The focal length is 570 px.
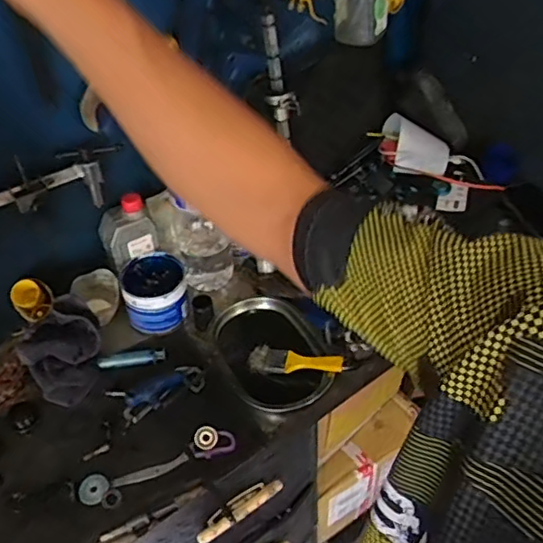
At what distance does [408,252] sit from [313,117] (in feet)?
2.592

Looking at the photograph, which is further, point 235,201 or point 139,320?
point 139,320

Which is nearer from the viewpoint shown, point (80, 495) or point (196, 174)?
point (196, 174)

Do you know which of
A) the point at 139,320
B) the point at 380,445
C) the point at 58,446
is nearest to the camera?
the point at 58,446

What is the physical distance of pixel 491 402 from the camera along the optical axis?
0.879 ft

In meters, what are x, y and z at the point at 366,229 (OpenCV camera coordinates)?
(0.061, -0.027, 0.369)

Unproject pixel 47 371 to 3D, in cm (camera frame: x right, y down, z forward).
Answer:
(-32.1, 14.3, 82.1)

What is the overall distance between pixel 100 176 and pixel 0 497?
0.452 metres

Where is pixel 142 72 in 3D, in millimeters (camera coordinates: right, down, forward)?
(-81, -124, 358)

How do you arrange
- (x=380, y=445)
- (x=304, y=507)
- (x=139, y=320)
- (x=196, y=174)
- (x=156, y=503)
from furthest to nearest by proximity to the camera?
1. (x=380, y=445)
2. (x=304, y=507)
3. (x=139, y=320)
4. (x=156, y=503)
5. (x=196, y=174)

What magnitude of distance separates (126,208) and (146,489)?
1.344 ft

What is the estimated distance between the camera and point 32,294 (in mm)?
886

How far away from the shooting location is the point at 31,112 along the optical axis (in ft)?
2.498

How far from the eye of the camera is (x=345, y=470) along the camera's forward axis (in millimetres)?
1130

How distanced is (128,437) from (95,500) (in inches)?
3.66

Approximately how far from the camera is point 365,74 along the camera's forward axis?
1053 millimetres

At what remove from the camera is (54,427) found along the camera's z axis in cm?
80.4

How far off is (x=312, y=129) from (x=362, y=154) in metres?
0.107

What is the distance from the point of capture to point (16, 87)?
2.401 feet

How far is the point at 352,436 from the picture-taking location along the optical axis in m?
1.158

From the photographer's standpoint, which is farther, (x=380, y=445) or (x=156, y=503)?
(x=380, y=445)

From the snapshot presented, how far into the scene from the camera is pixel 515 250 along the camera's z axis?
0.994ft

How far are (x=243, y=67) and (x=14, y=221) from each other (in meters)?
0.416
